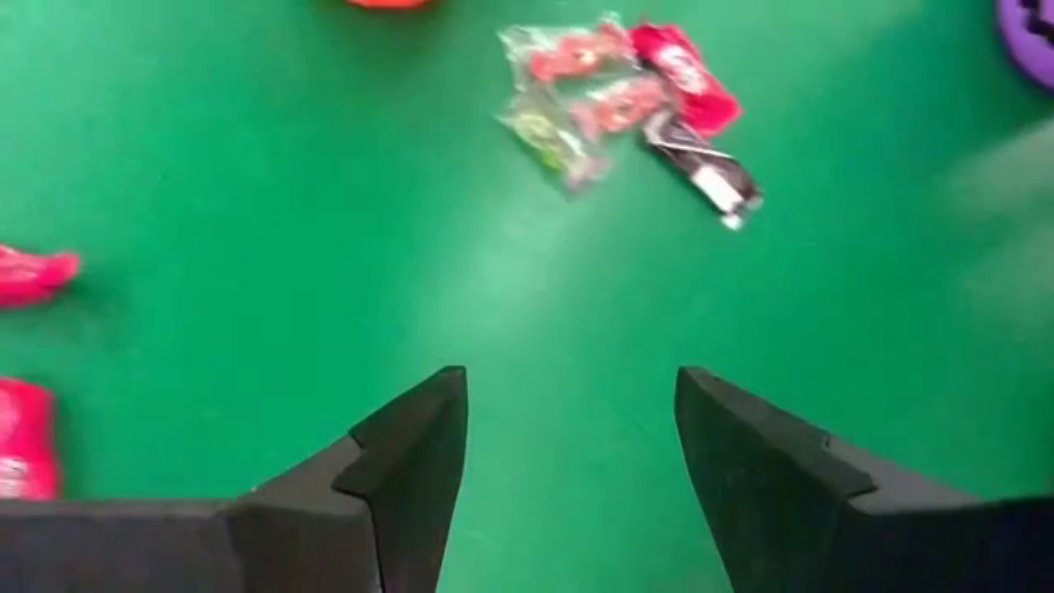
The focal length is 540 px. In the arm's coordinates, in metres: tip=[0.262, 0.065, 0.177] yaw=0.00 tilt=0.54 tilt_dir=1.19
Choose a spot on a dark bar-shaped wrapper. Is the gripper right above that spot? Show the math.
Dark bar-shaped wrapper: pixel (712, 167)
Going straight down, the gripper lands at: (474, 387)
Error right in the image ≈ 0.145 m
Error up in the image ≈ 0.136 m
Image right, in the arm's axes = (cos(yaw), sin(yaw)) = (cos(0.00), sin(0.00)) = (1.000, 0.000)
Image up, in the arm's axes = (-sin(yaw), cos(yaw)) = (0.000, 1.000)
Move = error right × image right + error up × image up = 0.145 × (1.000, 0.000) + 0.136 × (0.000, 1.000) = (0.145, 0.136) m
Goal = tip + move = (0.262, 0.065) + (0.145, 0.136) = (0.407, 0.201) m
Distance to move = √(0.145² + 0.136²) = 0.199 m
Lined up (within 0.02 m)? 0.199 ≥ 0.02, so no
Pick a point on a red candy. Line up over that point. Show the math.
Red candy: pixel (708, 106)
Going straight down, the gripper lands at: (474, 387)
Error right in the image ≈ 0.143 m
Error up in the image ≈ 0.175 m
Image right, in the arm's axes = (cos(yaw), sin(yaw)) = (cos(0.00), sin(0.00)) = (1.000, 0.000)
Image up, in the arm's axes = (-sin(yaw), cos(yaw)) = (0.000, 1.000)
Move = error right × image right + error up × image up = 0.143 × (1.000, 0.000) + 0.175 × (0.000, 1.000) = (0.143, 0.175) m
Goal = tip + move = (0.262, 0.065) + (0.143, 0.175) = (0.405, 0.240) m
Distance to move = √(0.143² + 0.175²) = 0.226 m
Lined up before the move (within 0.02 m)? 0.226 ≥ 0.02, so no
